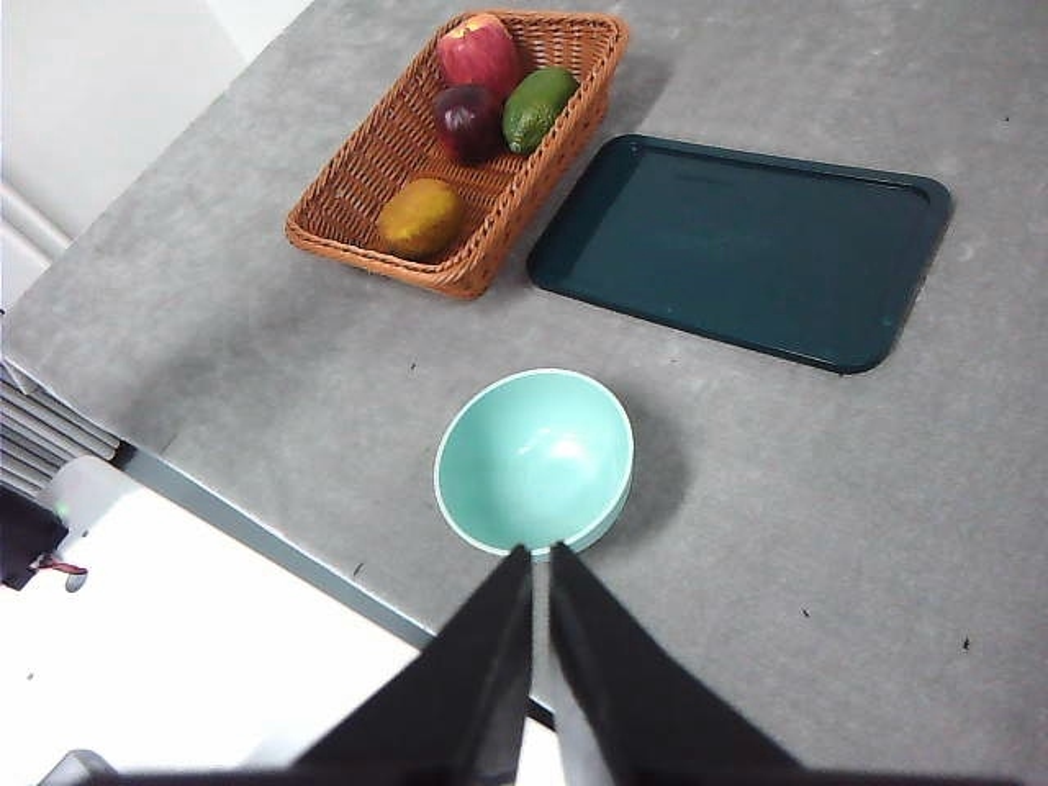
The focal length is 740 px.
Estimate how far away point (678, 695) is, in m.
0.08
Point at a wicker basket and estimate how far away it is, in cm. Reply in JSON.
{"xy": [395, 148], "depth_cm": 65.2}
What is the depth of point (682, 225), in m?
0.55
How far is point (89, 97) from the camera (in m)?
1.32
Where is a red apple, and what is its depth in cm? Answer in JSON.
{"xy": [475, 53], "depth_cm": 62.3}
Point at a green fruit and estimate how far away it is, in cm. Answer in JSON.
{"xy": [541, 97], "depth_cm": 58.7}
